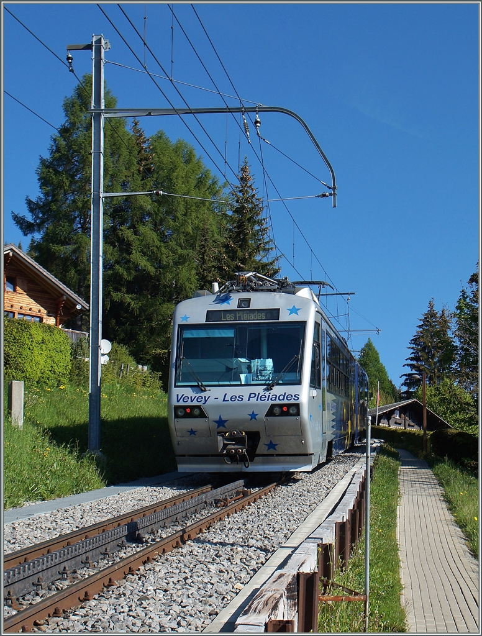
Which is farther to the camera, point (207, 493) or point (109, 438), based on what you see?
point (109, 438)

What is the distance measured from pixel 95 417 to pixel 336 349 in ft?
20.3

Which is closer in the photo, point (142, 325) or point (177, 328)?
point (177, 328)

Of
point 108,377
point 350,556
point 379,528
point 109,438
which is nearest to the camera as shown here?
point 350,556

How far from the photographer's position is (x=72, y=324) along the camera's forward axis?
146ft

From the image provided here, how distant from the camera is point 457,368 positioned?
2208 centimetres

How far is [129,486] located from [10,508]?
3028 mm

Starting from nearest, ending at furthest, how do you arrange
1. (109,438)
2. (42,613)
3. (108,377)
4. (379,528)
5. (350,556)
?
(42,613), (350,556), (379,528), (109,438), (108,377)

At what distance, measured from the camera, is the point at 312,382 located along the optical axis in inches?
446

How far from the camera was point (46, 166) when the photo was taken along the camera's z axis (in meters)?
40.6

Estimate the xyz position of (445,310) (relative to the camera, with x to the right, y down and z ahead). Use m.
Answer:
(8.90, -0.31, 27.39)

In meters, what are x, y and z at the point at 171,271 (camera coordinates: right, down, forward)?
(-4.79, -3.20, 43.41)

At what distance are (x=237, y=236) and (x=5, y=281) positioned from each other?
14.6 meters

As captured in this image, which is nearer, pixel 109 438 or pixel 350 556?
pixel 350 556

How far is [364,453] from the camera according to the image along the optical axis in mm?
24266

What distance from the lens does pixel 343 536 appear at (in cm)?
648

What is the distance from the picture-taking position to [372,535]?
26.8 feet

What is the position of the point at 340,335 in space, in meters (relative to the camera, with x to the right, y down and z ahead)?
(2.73, 0.49, 17.27)

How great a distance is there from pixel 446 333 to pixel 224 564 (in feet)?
68.0

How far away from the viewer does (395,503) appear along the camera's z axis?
1209 cm

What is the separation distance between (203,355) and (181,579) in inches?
240

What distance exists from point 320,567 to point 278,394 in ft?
17.4

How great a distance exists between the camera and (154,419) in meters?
19.0
